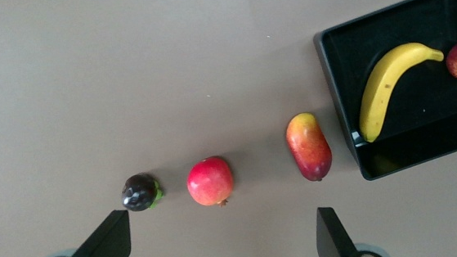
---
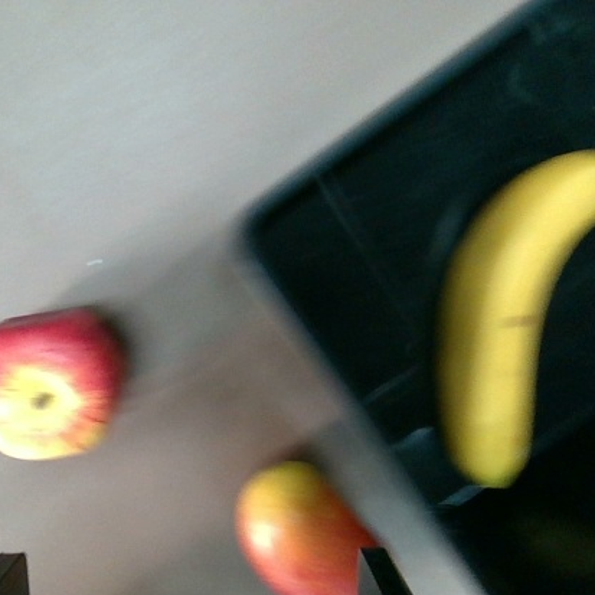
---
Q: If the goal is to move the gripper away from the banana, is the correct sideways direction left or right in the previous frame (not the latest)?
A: Left
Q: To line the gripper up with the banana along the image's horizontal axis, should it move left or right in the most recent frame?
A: Right
